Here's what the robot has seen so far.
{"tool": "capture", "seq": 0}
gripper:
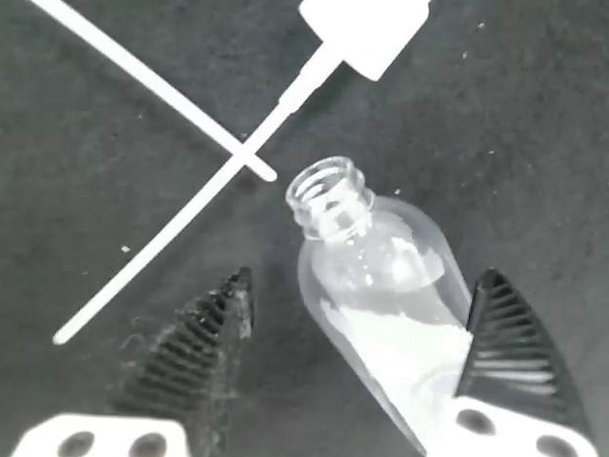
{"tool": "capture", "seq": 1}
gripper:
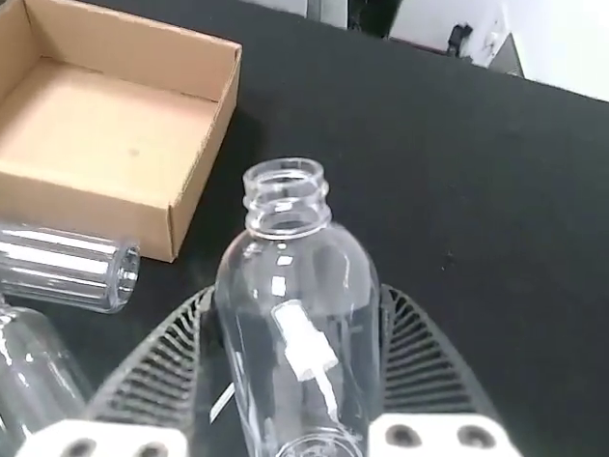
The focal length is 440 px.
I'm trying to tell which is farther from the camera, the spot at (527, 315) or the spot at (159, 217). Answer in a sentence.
That would be the spot at (527, 315).

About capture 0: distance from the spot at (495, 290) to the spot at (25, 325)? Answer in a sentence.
They're about 134 mm apart.

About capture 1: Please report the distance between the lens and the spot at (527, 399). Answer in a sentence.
Its depth is about 236 mm.

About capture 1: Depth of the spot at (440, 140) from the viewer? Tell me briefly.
Somewhere near 341 mm.

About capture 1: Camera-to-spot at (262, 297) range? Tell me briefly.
Maybe 107 mm.

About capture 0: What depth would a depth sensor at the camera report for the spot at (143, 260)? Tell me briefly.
129 mm.

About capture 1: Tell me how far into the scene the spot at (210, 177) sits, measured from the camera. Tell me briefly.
Depth: 285 mm.

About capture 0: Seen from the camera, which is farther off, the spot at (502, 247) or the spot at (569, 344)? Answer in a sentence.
The farther one is the spot at (569, 344).

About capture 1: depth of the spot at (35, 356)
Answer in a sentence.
The depth is 189 mm.

